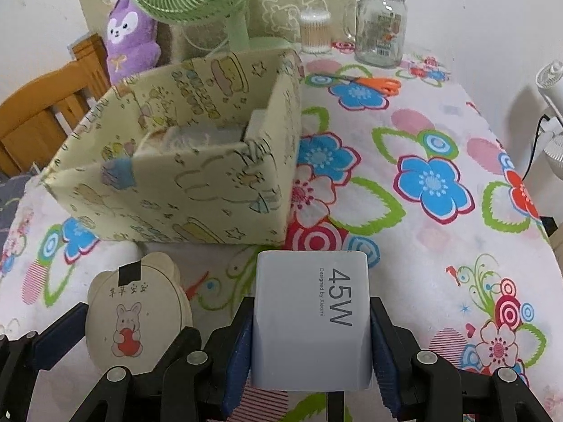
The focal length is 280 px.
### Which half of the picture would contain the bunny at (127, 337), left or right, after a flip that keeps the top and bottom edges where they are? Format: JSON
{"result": "right"}

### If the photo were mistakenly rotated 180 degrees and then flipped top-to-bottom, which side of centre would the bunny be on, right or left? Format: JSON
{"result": "right"}

